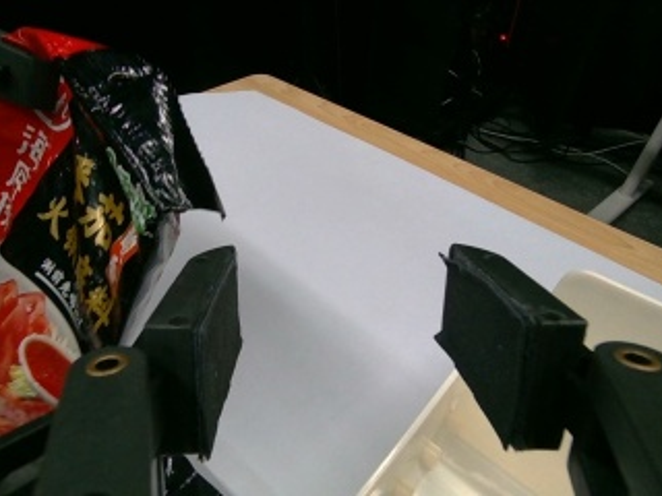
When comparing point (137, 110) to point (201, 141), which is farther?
point (201, 141)

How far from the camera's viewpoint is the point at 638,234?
1.444m

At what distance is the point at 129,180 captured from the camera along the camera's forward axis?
0.160 metres

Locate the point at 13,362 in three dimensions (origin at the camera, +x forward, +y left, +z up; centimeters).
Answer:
(19.4, 14.4, -5.2)

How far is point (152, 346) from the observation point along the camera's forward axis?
0.066 metres

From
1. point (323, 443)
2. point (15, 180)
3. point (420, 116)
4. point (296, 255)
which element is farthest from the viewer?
point (420, 116)

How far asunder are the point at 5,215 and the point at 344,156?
32.9cm

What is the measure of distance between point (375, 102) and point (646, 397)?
1.748 metres

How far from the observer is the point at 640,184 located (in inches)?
60.01

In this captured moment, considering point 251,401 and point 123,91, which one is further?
point 251,401

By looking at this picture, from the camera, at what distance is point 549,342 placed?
69mm

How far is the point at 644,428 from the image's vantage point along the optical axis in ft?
0.175

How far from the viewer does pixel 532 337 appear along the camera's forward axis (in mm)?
69

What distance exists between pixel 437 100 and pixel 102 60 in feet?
5.242

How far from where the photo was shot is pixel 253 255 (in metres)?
0.361

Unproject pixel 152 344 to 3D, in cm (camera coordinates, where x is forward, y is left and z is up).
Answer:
(6.6, 2.7, -1.4)

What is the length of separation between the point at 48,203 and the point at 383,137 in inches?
16.23

